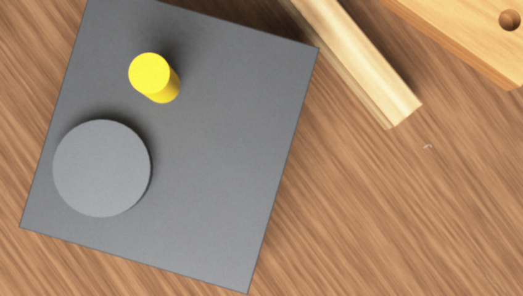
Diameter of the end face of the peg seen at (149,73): 0.014 m
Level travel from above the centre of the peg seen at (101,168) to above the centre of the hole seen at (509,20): 0.191 m
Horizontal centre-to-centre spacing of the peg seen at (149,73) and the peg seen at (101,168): 0.041 m
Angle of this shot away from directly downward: 2 deg
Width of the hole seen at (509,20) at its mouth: 0.011 m
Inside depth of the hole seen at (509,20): 0.012 m
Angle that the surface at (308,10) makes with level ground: 0 deg
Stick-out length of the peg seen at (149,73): 0.037 m
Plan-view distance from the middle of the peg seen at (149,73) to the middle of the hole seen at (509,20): 0.160 m
